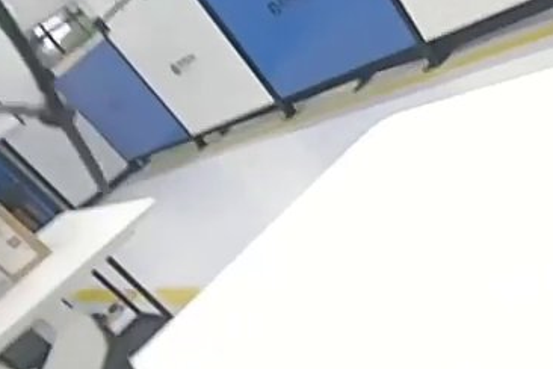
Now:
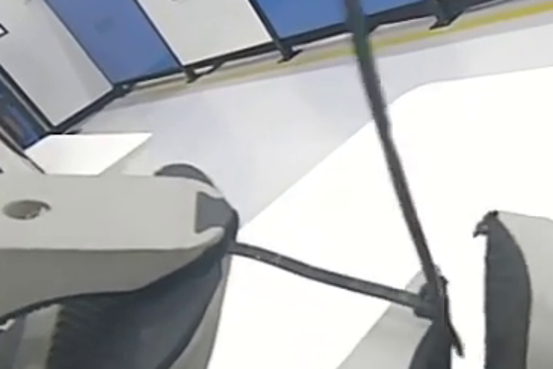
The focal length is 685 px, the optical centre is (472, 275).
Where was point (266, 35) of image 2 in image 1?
[268, 96]
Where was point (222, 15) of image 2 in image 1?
[225, 83]
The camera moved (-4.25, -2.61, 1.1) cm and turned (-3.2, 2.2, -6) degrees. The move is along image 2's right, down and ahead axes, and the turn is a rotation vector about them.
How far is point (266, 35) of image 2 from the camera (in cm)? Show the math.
Same point in image 1: (268, 96)
Lens distortion: small
With the camera's turn undone = (268, 96) rotated by (3.2, -2.2, 6) degrees = (258, 30)
Parallax in x = 258 - 266 = -8 px, too small to triangulate
Depth by eye ≈ 388.0 cm
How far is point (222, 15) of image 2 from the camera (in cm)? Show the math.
Same point in image 1: (225, 83)
Lens distortion: small
With the camera's turn undone = (225, 83) rotated by (3.2, -2.2, 6) degrees = (214, 11)
Parallax in x = 214 - 222 = -8 px, too small to triangulate
Depth by eye ≈ 397.4 cm
